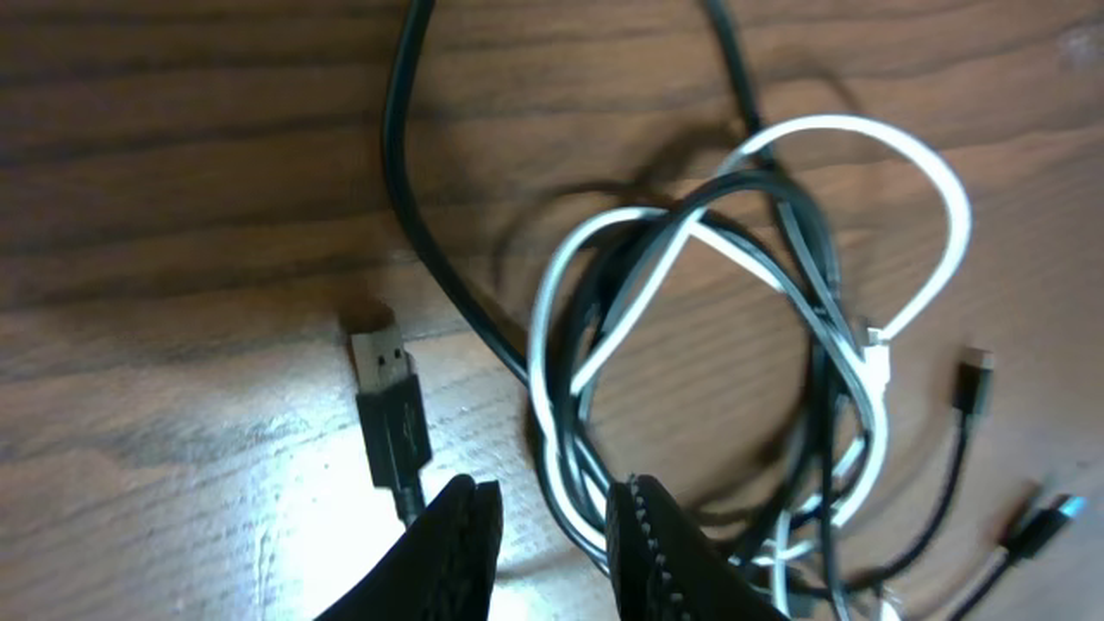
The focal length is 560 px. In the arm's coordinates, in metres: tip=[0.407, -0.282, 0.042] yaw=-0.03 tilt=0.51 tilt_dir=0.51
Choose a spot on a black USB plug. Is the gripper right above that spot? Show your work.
Black USB plug: pixel (388, 397)
Going straight down, the gripper lands at: (467, 411)
Gap right in the image ≈ -0.019 m
Gap up in the image ≈ 0.008 m
Image right, in the arm's axes = (cos(yaw), sin(yaw)) = (cos(-0.03), sin(-0.03)) = (1.000, -0.030)
Image up, in the arm's axes = (-sin(yaw), cos(yaw)) = (0.030, 1.000)
Move = gap right × image right + gap up × image up = -0.019 × (1.000, -0.030) + 0.008 × (0.030, 1.000) = (-0.019, 0.009) m
Target = tip + move = (0.407, -0.282) + (-0.019, 0.009) = (0.388, -0.273) m
Distance to move = √((-0.019)² + 0.009²) = 0.021 m
Lined up (within 0.02 m)? 0.021 ≥ 0.02, so no
